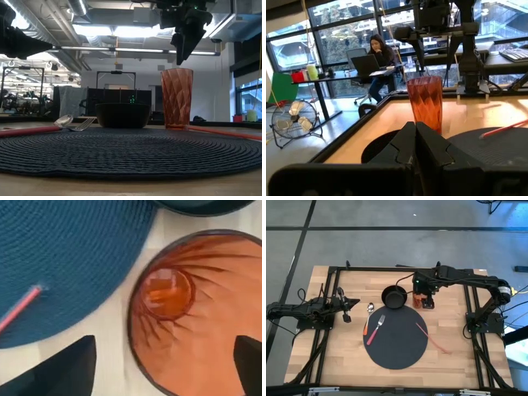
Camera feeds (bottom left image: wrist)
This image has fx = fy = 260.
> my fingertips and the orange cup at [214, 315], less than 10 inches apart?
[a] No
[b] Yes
b
